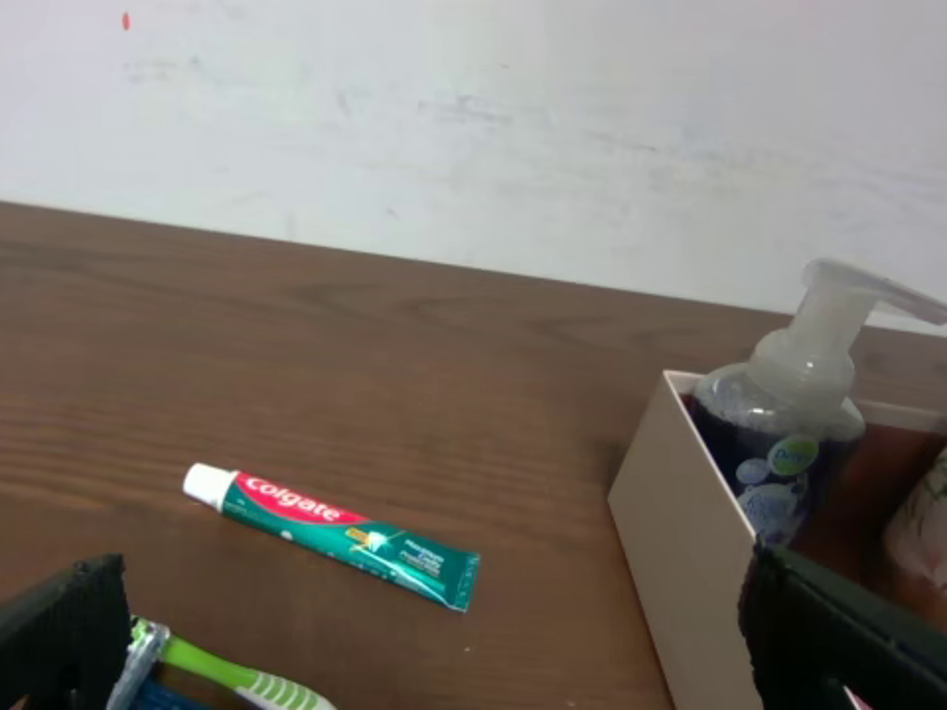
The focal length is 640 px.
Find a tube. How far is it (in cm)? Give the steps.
Location: (429, 568)
Opposite edges: (184, 482), (472, 584)
Apparent size = √((472 − 184)² + (584 − 482)²) = 306 px
Physical size ≈ 14.6 cm
Distance from the camera = focal length × physical size ÷ apparent size = 640 × 14.6 ÷ 306 = 30.5 cm
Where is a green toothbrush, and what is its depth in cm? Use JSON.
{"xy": [184, 653], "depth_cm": 24.4}
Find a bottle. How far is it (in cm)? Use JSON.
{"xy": [780, 425], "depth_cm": 28.4}
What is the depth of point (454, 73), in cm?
52.4
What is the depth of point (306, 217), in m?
0.588
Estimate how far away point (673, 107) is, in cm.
54.8
